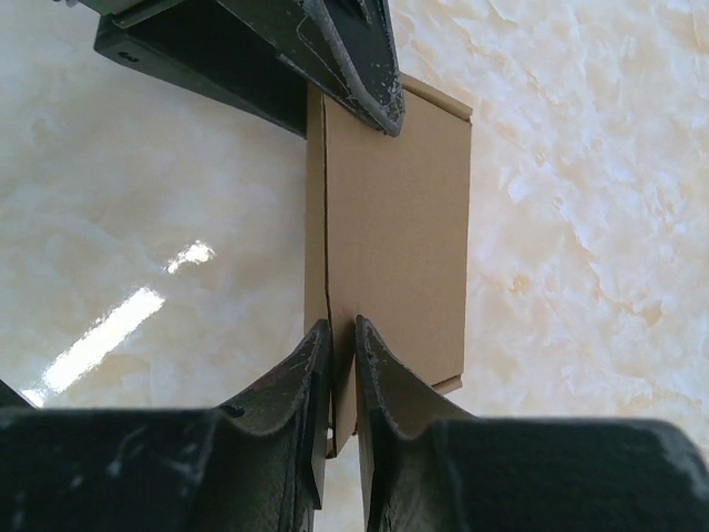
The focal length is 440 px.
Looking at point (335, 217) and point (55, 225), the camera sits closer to point (335, 217).
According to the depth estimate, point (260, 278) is 20 cm from the camera.
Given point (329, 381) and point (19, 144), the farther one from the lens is point (19, 144).
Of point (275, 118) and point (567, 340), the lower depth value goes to point (275, 118).
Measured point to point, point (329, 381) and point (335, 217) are 5 cm apart.
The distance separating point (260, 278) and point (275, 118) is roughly 8 cm.
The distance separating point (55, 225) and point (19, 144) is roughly 3 cm.
